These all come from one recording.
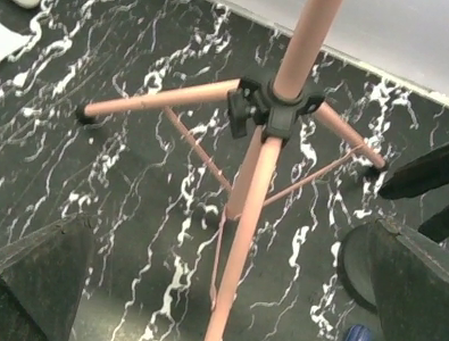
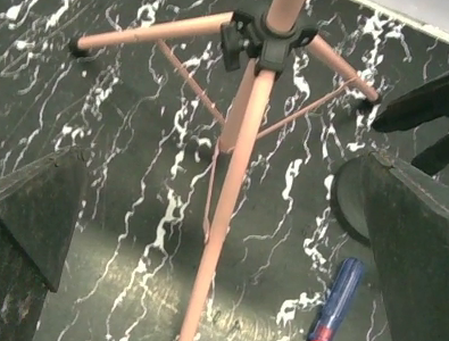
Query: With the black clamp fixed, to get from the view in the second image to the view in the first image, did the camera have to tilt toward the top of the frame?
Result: yes
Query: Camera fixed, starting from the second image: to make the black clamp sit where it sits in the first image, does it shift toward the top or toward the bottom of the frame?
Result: toward the bottom
